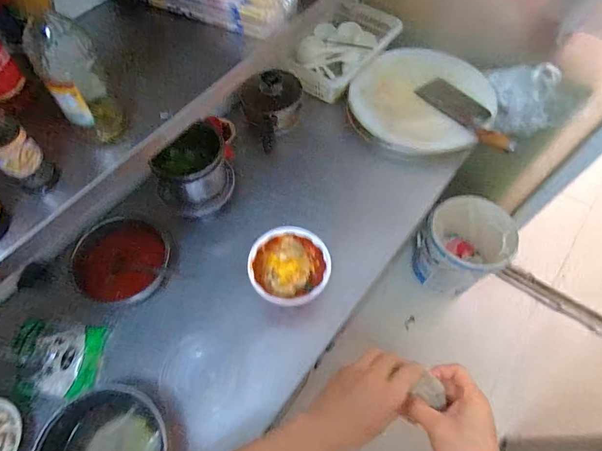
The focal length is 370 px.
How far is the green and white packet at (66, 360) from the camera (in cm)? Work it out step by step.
Opposite edges: (11, 351), (104, 351)
Physical size ≈ 18.1 cm
Size in the image = 104 - 11 = 93 px
Depth = focal length · physical size / size in the image = 370 · 18.1 / 93 = 72.0 cm
